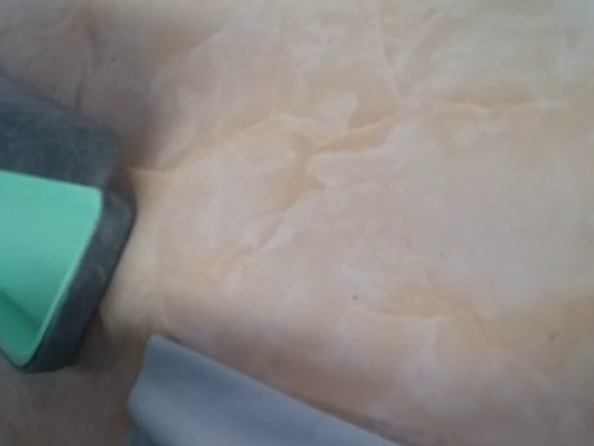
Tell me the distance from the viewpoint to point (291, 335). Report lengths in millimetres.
180 millimetres.
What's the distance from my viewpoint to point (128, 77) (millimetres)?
225 millimetres.
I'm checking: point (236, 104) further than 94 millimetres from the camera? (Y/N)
Y.
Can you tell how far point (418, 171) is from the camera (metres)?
0.169 metres.
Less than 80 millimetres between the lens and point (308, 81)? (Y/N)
N.
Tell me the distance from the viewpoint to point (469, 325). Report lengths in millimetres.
157 millimetres.
